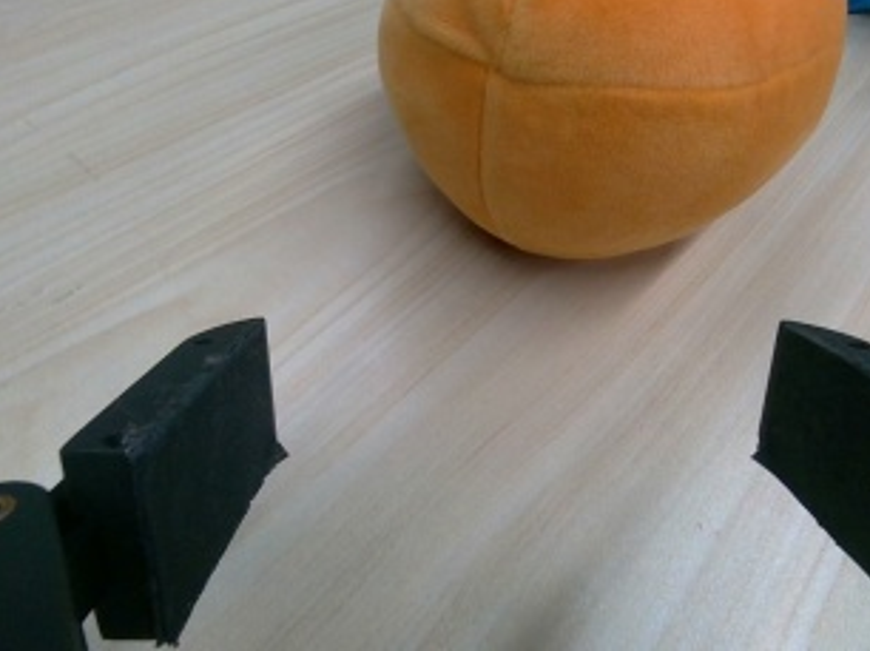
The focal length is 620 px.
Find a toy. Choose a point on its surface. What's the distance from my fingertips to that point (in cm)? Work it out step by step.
Where the fingertips would meet: at (519, 345), depth: about 11.2 cm
Toy: at (615, 98), depth: about 13.8 cm
Ahead = object depth - fingertip depth = 13.8 - 11.2 = 2.6 cm
Right of the fingertips: about 2.4 cm
Down from the fingertips: about -5.4 cm
Total distance = sqrt(ahead^2 + right^2 + down^2) = sqrt(2.6^2 + 2.4^2 + (-5.4)^2) = 6.5 cm
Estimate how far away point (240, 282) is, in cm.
18.4
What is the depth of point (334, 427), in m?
0.157
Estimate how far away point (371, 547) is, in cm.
14.0
